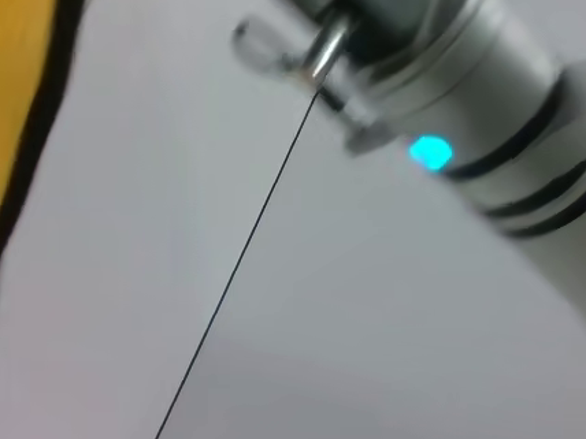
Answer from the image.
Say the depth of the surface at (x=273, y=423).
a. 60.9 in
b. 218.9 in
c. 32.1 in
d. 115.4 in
c. 32.1 in
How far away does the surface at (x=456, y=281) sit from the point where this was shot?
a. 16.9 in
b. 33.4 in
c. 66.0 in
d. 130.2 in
b. 33.4 in
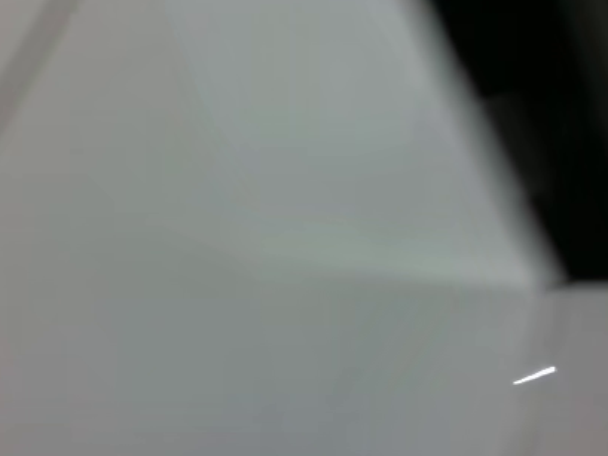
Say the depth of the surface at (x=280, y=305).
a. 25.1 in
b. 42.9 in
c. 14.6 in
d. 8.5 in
a. 25.1 in
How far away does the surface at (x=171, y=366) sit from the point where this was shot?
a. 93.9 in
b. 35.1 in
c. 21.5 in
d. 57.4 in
c. 21.5 in
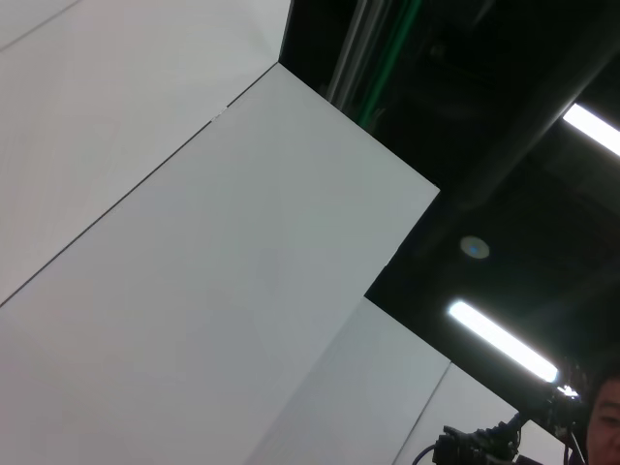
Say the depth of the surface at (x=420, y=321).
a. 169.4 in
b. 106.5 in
a. 169.4 in
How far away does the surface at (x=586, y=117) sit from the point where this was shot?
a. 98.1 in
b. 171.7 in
a. 98.1 in
